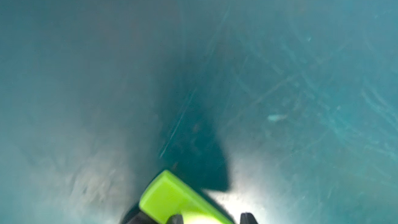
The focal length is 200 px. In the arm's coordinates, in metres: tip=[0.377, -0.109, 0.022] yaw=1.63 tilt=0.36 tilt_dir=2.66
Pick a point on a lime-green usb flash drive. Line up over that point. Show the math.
Lime-green usb flash drive: pixel (177, 200)
Spot straight below the gripper: (209, 194)
Offset right in the picture ≈ -0.017 m
Offset up in the picture ≈ 0.004 m
Picture right, in the arm's axes = (cos(yaw), sin(yaw)) = (cos(1.63), sin(1.63)) = (-0.059, 0.998)
Picture up, in the arm's axes = (-sin(yaw), cos(yaw)) = (-0.998, -0.059)
Move = offset right * picture right + offset up * picture up = -0.017 * (-0.059, 0.998) + 0.004 * (-0.998, -0.059) = (-0.003, -0.017) m
New position = tip + move = (0.377, -0.109) + (-0.003, -0.017) = (0.374, -0.126) m
Distance to move = sqrt((-0.003)^2 + (-0.017)^2) = 0.017 m
Lined up to begin with (within 0.02 m)? 0.017 < 0.02, so yes
